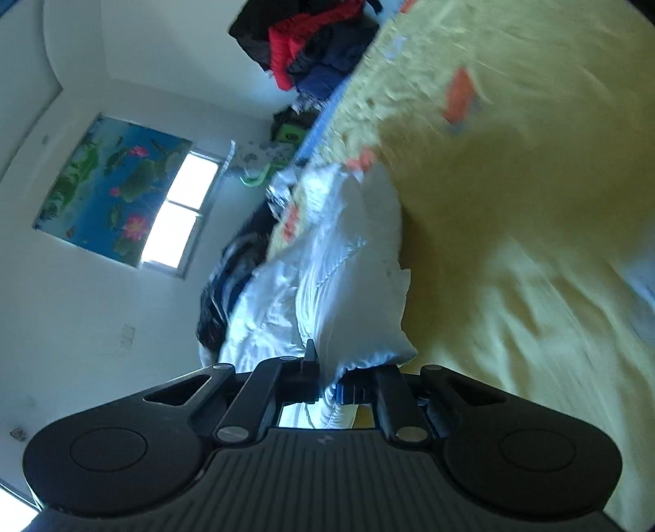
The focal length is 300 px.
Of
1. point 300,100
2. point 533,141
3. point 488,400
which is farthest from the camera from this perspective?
point 300,100

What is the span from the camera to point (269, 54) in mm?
1352

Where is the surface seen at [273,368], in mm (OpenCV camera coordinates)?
(-16, 29, 90)

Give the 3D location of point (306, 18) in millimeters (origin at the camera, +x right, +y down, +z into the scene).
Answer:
(-84, -1237, 1087)

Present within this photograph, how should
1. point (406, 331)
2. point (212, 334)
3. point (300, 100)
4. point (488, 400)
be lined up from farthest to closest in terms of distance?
1. point (300, 100)
2. point (212, 334)
3. point (406, 331)
4. point (488, 400)

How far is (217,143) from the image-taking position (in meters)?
2.446

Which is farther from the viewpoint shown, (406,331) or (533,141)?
(406,331)

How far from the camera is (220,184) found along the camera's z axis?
2390 millimetres

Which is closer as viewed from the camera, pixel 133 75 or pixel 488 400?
pixel 488 400

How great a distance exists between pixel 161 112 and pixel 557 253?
3102mm

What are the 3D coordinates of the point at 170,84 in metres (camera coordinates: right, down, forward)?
(-1.460, -1.808, 2.232)

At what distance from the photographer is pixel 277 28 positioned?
3.607ft

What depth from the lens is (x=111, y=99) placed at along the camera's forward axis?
207.9cm

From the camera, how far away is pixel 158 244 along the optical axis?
2.130m

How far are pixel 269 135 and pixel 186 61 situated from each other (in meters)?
1.091

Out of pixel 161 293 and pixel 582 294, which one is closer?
pixel 582 294

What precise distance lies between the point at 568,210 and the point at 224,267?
0.887 m

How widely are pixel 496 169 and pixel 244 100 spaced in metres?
2.840

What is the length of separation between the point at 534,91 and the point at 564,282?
11.9cm

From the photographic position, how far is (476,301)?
0.145 m

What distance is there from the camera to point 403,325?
0.649ft

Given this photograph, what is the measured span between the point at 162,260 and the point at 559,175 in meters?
2.430

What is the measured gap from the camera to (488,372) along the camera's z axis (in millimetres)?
124
